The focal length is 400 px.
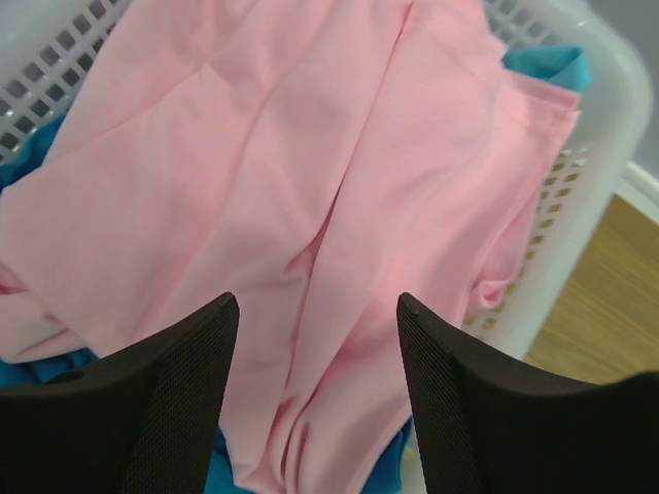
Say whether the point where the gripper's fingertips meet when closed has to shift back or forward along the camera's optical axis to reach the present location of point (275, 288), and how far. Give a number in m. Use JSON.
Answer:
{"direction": "forward", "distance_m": 0.043}

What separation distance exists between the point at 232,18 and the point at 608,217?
1.012 ft

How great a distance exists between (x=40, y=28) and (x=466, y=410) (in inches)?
8.60

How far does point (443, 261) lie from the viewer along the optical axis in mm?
208

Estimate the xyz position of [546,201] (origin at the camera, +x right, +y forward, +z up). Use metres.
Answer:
(0.113, 0.211, 0.027)

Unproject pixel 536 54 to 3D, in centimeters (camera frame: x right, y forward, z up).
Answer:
(11.5, 22.4, 11.1)

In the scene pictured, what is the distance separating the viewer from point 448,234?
208 mm

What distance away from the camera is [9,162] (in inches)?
7.42

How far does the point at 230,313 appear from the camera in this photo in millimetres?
139

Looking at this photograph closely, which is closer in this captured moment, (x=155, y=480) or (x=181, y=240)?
(x=155, y=480)

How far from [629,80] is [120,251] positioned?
10.52 inches

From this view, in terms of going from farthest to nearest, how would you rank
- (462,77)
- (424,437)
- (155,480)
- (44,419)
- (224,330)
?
(462,77), (224,330), (424,437), (155,480), (44,419)

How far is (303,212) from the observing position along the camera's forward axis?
0.647 ft

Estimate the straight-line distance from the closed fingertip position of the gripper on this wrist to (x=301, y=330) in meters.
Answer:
0.046

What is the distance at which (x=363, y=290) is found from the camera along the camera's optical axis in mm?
195

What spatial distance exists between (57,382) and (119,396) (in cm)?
1.4

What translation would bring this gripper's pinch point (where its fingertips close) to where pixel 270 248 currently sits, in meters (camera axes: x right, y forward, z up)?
(-0.023, 0.044, 0.020)

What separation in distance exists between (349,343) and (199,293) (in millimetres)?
75

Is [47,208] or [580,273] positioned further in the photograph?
[580,273]

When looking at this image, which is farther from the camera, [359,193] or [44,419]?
[359,193]

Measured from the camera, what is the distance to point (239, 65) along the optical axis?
0.197 meters

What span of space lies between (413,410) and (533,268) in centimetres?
10.7

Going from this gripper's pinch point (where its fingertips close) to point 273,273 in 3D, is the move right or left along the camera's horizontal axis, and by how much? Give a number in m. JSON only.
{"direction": "left", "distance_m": 0.022}

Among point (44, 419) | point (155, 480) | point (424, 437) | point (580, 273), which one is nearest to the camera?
point (44, 419)

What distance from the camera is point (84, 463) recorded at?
6.2 cm

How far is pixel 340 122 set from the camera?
192 millimetres

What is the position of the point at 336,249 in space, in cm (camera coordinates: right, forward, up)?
(0.2, 19.6, 0.1)
